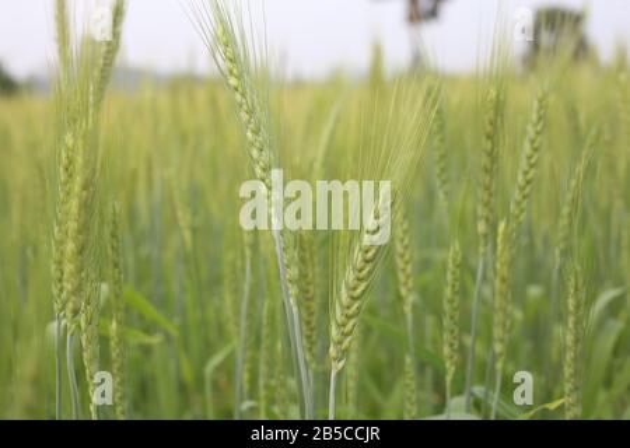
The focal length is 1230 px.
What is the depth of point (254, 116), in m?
0.598
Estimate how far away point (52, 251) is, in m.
0.641
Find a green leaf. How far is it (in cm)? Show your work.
Position in the image: (149, 311)
Edge pixels: (125, 291), (178, 335)
Span in pixels = √((178 - 125)² + (335 - 291)²) = 69 px
True span ≈ 5.0 cm
Distance = focal length · true span / span in pixels = 1230 · 5.0 / 69 = 89.1 cm
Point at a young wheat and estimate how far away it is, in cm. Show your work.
Position in the image: (118, 314)
Edge pixels: (115, 205), (121, 417)
Span in pixels = √((121 - 115)² + (417 - 205)²) = 212 px
True span ≈ 11.9 cm
Distance = focal length · true span / span in pixels = 1230 · 11.9 / 212 = 69.0 cm
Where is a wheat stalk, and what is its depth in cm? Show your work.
Position in the image: (485, 216)
Edge pixels: (468, 409), (493, 87)
Span in pixels = √((493 - 468)² + (409 - 87)²) = 323 px
True span ≈ 18.2 cm
Distance = focal length · true span / span in pixels = 1230 · 18.2 / 323 = 69.3 cm
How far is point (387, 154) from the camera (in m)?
0.607
